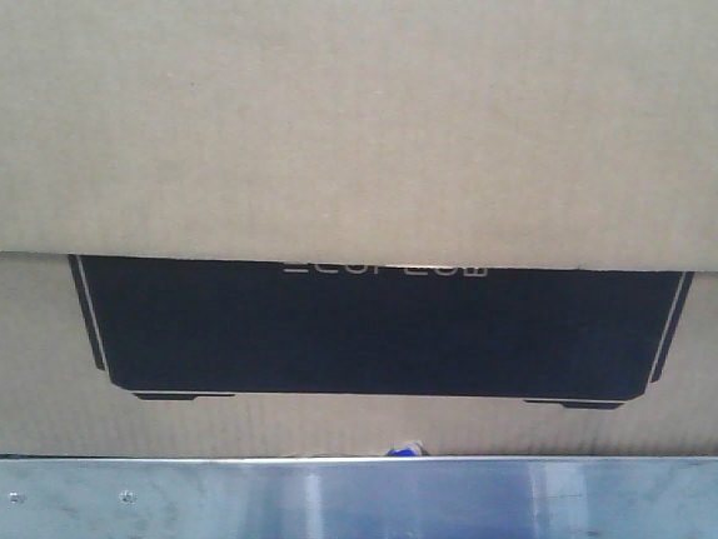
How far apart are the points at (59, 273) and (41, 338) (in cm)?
3.5
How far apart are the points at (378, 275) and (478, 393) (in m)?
0.077
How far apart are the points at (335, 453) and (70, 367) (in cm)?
12.7
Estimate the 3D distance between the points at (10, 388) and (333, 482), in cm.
15.6
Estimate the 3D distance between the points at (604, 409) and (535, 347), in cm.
5.3
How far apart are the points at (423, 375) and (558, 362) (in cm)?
6.1
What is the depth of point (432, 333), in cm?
26.9
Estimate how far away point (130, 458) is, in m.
0.304
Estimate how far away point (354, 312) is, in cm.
26.3
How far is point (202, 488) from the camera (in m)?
0.314
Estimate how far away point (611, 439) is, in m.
0.302
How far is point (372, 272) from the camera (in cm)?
25.4
